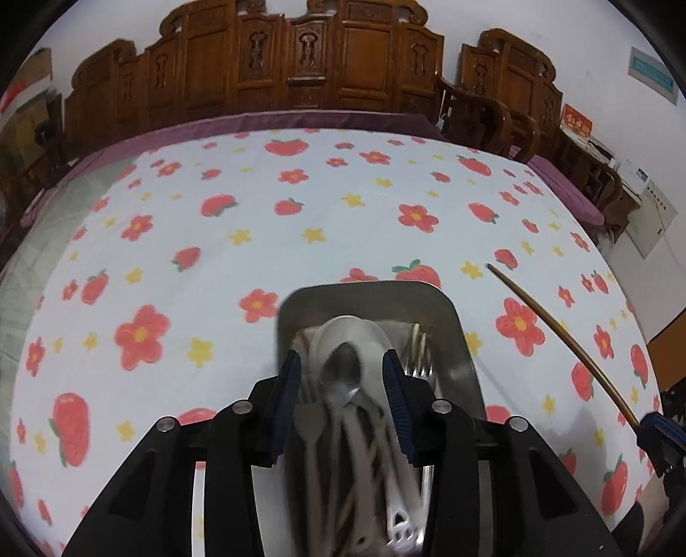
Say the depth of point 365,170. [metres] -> 0.385 metres, roughly.
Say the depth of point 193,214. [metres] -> 0.298 metres, roughly.
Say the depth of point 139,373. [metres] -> 0.175 metres, roughly.
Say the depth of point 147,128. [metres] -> 0.840 metres, roughly.
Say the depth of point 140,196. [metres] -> 0.327 metres, roughly.
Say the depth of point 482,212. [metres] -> 0.353 metres, roughly.
